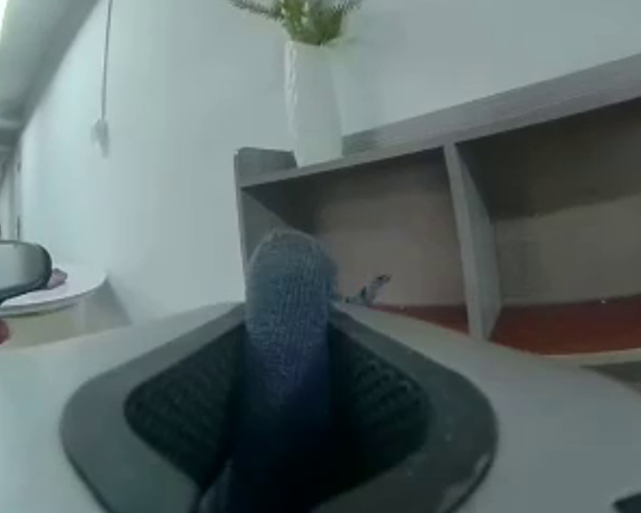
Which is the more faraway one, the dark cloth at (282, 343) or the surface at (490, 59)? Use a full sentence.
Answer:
Comparing the surface at (490, 59) and the dark cloth at (282, 343), the more distant object is the surface at (490, 59).
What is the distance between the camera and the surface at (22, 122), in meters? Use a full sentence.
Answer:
In camera coordinates, the surface at (22, 122) has a depth of 2.686 meters.
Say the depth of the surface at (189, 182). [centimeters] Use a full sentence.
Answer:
The distance between the lens and the surface at (189, 182) is 76.2 centimeters.
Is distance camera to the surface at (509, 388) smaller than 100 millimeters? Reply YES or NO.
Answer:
YES.
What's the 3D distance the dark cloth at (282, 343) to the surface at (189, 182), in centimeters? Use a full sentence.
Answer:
Taking depth into account, the dark cloth at (282, 343) and the surface at (189, 182) are 76.7 centimeters apart.
